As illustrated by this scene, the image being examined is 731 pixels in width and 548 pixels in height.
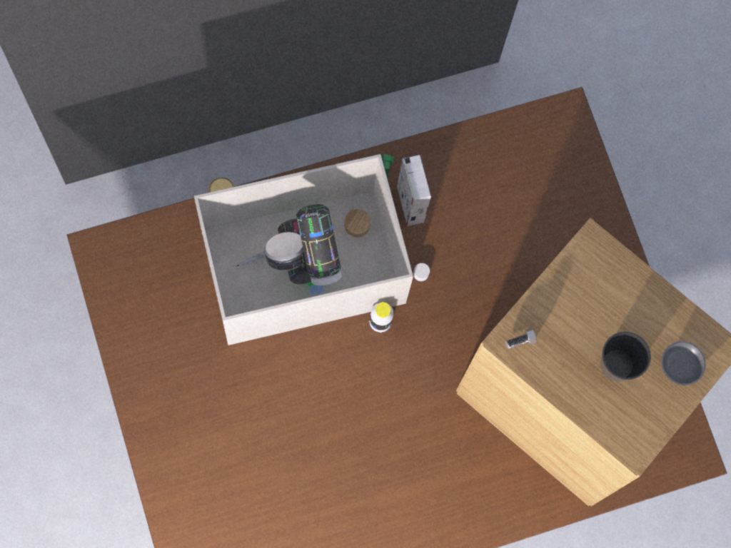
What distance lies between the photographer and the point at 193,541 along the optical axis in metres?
3.068

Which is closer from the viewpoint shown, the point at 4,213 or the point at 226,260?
the point at 226,260

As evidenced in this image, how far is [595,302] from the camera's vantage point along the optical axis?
2.751 metres

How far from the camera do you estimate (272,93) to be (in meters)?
3.775

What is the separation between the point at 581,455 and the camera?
2835 mm

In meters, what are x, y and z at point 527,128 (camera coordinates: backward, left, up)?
(-3.326, -0.352, 0.315)

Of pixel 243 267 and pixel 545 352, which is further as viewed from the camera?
pixel 243 267

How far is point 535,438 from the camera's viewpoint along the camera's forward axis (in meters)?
2.984

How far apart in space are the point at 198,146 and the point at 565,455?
1.490m

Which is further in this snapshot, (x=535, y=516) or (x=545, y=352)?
(x=535, y=516)

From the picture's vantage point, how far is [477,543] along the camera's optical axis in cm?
309.0

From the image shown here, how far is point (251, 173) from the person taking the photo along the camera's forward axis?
155.94 inches

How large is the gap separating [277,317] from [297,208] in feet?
1.002

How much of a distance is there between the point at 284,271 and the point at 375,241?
0.204m

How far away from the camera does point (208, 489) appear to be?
309.6 cm

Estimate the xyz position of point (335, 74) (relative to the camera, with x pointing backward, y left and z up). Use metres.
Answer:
(-3.789, 0.073, 0.493)

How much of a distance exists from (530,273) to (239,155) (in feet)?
3.413

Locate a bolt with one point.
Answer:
[387, 163]
